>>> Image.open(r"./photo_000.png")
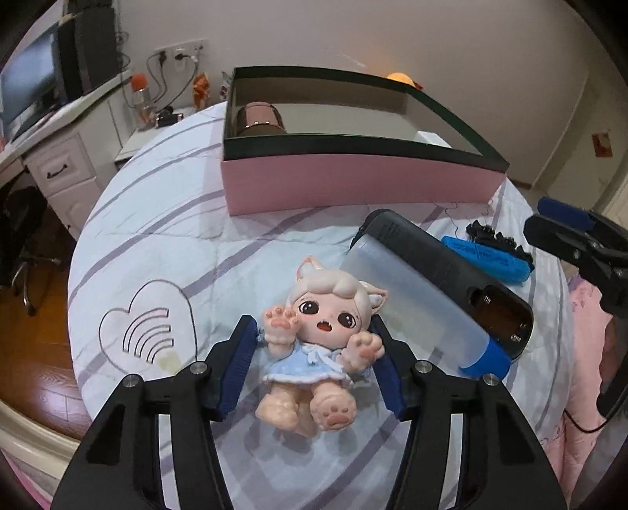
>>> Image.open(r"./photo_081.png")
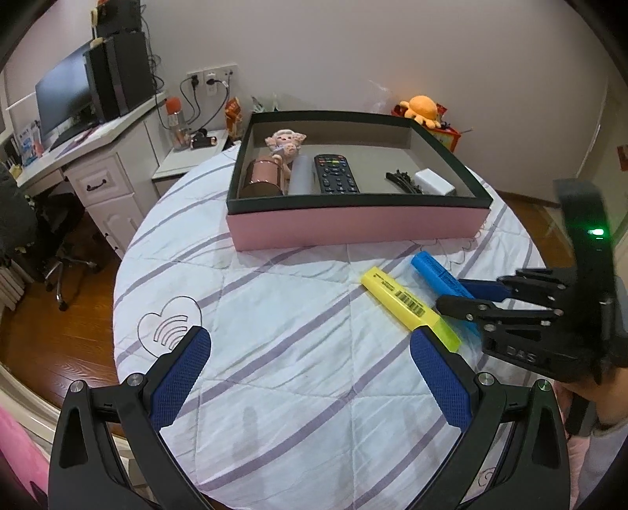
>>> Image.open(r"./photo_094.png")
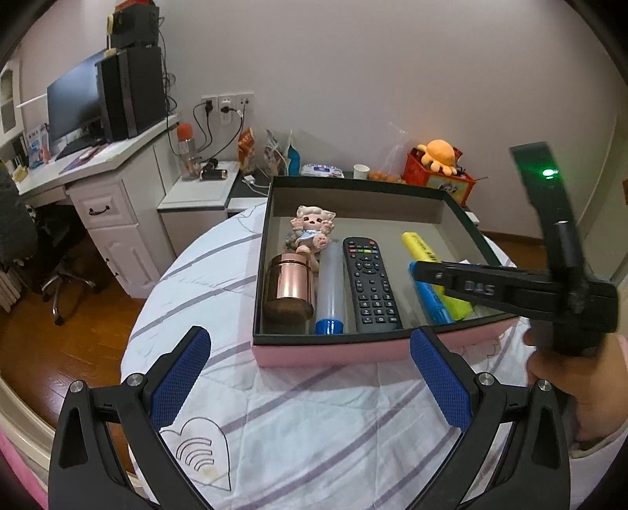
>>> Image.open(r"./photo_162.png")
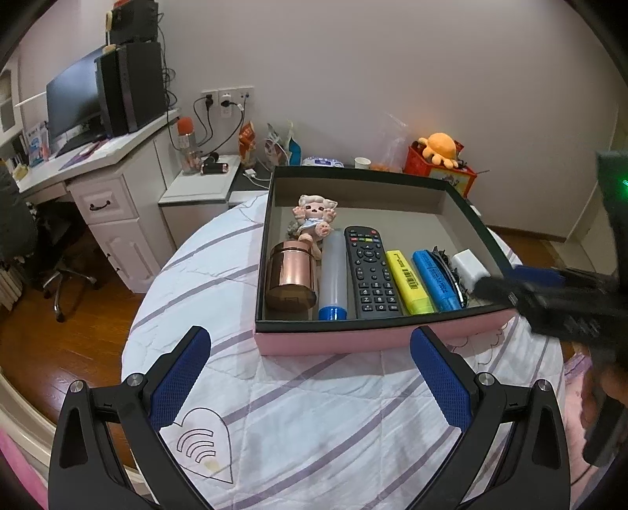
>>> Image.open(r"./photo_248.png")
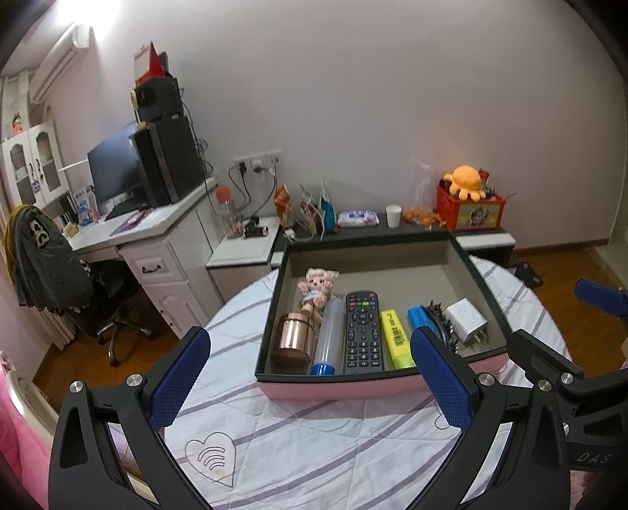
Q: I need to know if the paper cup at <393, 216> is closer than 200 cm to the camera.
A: yes
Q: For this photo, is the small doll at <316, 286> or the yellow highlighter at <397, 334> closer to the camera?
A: the yellow highlighter
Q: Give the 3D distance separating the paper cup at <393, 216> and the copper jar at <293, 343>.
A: ~95.8 cm
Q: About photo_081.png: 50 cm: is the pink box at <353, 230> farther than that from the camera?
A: no
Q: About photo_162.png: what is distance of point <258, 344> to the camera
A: ~18.0 cm
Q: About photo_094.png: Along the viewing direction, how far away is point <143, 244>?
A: ~75.6 cm
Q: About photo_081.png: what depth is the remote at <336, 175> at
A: ~28.1 cm
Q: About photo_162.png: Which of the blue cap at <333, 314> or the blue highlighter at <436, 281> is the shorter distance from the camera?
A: the blue cap
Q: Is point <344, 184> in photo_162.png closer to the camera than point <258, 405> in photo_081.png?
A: no
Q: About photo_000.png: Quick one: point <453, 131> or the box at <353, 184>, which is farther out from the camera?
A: point <453, 131>
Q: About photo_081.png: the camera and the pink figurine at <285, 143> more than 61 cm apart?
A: no
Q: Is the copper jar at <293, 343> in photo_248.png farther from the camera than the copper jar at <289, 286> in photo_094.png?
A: yes
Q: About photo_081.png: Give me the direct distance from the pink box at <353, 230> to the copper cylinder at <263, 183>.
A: ~9.7 cm
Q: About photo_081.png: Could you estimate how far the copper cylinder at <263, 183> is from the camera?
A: ~22.3 cm
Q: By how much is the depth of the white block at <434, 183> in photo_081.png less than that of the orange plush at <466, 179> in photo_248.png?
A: 60.7 cm
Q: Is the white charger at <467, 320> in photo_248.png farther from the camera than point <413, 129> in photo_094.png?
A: no
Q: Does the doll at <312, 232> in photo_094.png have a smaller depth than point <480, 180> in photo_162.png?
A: yes
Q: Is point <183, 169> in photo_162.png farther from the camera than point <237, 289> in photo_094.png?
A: yes
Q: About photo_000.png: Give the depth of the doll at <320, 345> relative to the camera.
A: ~9.0 cm
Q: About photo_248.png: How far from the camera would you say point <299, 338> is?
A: ~25.7 cm
